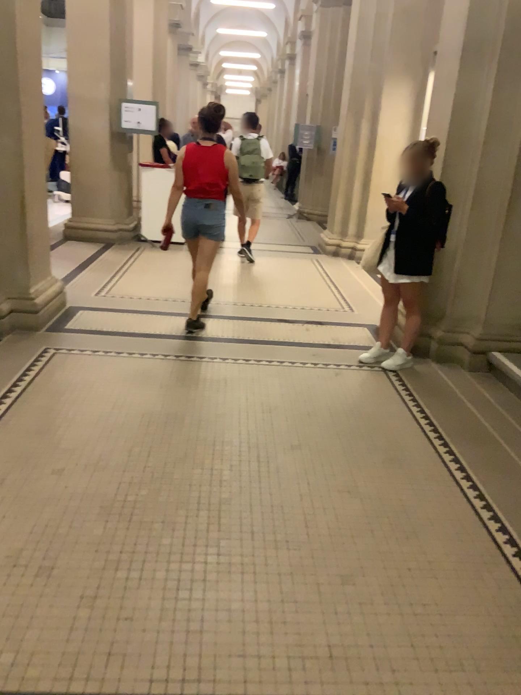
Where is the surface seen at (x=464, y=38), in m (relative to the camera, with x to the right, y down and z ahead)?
(1.39, -2.05, 3.94)

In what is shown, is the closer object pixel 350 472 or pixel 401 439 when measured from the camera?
pixel 350 472

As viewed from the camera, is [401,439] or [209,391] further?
[209,391]

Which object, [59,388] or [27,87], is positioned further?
[27,87]

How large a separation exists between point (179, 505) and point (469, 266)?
2.85 meters

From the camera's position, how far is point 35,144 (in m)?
4.12

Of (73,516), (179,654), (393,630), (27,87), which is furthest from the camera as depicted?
(27,87)

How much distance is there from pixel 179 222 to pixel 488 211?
2270 millimetres

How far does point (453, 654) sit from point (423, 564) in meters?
0.39

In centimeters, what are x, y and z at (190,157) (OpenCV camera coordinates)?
(-52, -136, 432)

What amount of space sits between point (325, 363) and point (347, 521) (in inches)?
71.5

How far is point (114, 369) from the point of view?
3.74 metres

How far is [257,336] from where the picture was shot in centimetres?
453

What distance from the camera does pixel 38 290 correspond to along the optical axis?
4.38m

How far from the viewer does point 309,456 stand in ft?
9.38

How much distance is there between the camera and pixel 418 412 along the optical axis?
11.3 ft

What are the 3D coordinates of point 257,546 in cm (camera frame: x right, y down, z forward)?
(-1, 78, 219)

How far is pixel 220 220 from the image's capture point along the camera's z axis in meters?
4.45

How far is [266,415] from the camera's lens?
326cm

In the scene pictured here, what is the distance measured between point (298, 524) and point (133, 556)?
665 millimetres

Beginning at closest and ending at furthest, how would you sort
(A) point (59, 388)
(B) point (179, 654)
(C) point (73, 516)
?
(B) point (179, 654) → (C) point (73, 516) → (A) point (59, 388)

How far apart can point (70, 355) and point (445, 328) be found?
2.74 m

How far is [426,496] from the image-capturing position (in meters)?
2.59
